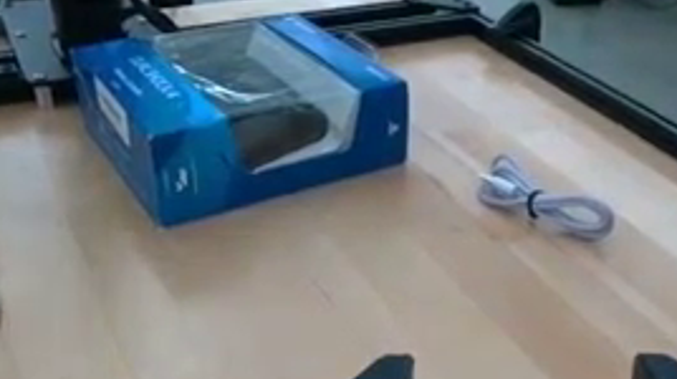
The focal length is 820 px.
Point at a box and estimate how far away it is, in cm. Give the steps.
Position in the image: (241, 114)
Endpoints: (98, 142), (396, 76)
Apparent size = √((396 − 98)² + (142 − 76)²) = 305 px
Actual size ≈ 21.4 cm
Depth = focal length × actual size ÷ apparent size = 820 × 21.4 ÷ 305 = 57.5 cm
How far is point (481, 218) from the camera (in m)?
0.557
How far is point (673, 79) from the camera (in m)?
3.036
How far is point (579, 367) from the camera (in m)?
0.439
